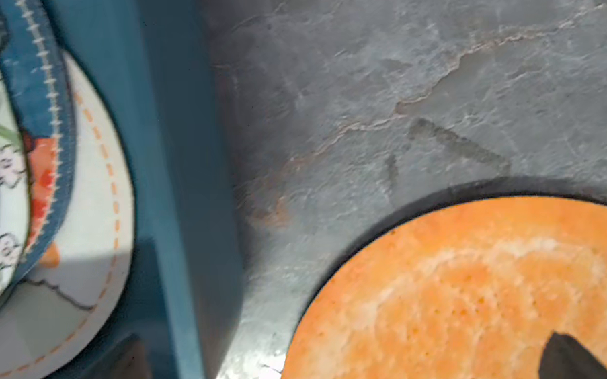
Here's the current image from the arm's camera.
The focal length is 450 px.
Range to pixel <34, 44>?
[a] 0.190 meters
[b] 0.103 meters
[a]
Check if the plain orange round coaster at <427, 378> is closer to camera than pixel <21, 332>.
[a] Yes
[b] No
[a]
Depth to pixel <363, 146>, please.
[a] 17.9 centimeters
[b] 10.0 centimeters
[a]
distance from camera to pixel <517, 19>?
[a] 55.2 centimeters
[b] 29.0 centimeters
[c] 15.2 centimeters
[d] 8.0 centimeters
[c]
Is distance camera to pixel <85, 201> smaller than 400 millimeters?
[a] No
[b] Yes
[b]
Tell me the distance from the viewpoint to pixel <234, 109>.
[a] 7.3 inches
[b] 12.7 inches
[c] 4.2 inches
[a]
